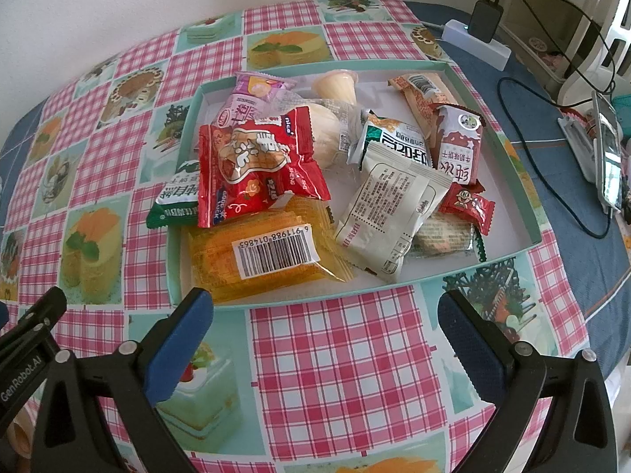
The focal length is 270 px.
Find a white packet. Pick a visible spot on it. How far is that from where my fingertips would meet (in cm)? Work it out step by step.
Where the fingertips would meet: pixel (325, 285), depth ≈ 12.9 cm
White packet: pixel (400, 191), depth ≈ 17.2 cm
Ahead = object depth - fingertip depth = 17.2 - 12.9 = 4.3 cm
Right of the fingertips ≈ 4.9 cm
Down from the fingertips ≈ -4.9 cm
Total distance = sqrt(ahead^2 + right^2 + down^2) = sqrt(4.3^2 + 4.9^2 + (-4.9)^2) = 8.2 cm
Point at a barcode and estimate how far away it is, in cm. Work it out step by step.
Position in the image: (290, 247)
Edge pixels: (236, 260), (313, 242)
Apparent span = sqrt((313 - 236)^2 + (260 - 242)^2) = 79 px
True span ≈ 4.9 cm
Depth = focal length * true span / apparent span = 270 * 4.9 / 79 = 16.7 cm
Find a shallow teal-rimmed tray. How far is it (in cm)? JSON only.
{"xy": [517, 215], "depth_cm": 19.9}
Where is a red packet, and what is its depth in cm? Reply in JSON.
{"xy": [255, 161], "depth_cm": 15.8}
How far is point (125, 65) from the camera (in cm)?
32.9
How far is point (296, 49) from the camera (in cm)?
31.9
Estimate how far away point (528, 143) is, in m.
0.250
